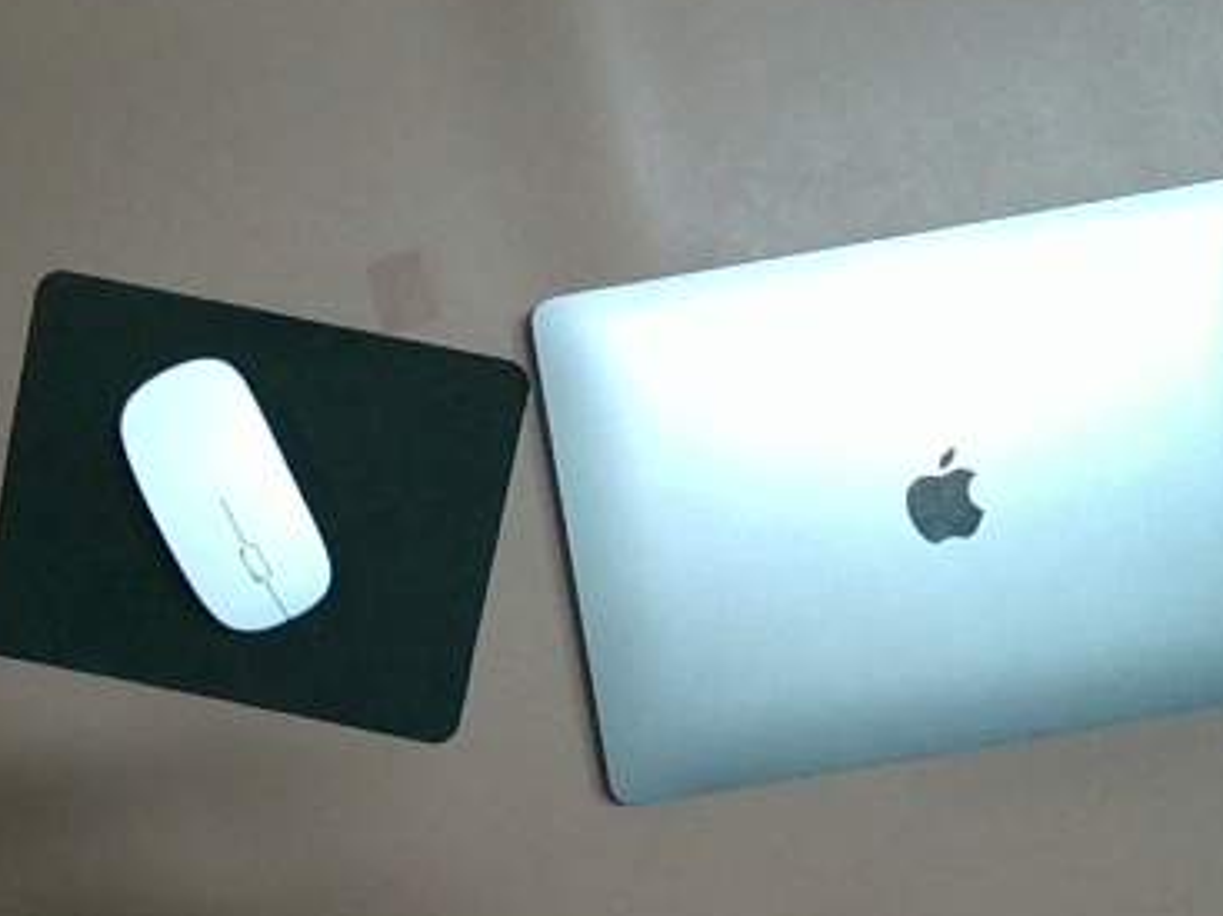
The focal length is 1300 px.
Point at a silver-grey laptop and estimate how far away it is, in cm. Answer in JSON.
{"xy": [968, 484], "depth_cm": 52.1}
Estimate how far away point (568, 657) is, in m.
0.538
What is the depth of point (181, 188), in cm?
52.3
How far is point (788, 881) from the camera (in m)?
0.545
